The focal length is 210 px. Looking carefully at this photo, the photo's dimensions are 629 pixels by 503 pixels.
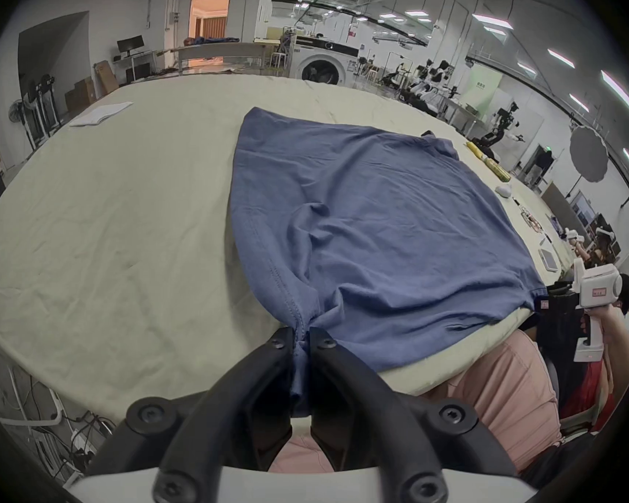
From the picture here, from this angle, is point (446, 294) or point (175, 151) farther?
point (175, 151)

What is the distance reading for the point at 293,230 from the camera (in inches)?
8.36

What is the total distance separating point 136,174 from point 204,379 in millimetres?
281

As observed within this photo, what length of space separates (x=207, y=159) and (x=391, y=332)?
1.022 feet

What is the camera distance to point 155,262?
0.513ft

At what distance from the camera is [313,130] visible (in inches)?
14.06

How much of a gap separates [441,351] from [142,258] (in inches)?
11.30

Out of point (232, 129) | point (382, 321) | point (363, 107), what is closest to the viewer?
point (382, 321)

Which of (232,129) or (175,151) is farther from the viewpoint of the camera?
(232,129)

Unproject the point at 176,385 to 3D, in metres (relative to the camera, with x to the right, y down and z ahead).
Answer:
(-0.100, 0.103, 0.111)

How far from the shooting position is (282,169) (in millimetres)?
273

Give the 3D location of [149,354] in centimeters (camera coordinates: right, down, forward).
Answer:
(-12.7, 8.4, 11.5)

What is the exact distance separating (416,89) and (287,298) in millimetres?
6068

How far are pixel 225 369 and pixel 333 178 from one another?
26.3 centimetres

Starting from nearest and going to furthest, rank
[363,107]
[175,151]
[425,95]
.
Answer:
[175,151], [363,107], [425,95]

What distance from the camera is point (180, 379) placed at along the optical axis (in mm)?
115

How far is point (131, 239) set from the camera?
15.8 cm

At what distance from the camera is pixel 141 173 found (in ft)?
0.693

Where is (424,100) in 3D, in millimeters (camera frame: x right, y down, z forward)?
(2579, -3360, 3473)

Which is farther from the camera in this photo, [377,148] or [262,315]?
[377,148]

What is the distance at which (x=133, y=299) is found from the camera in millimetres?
131

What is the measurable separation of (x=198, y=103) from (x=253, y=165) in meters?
0.347

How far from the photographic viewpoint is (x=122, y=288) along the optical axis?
131 mm
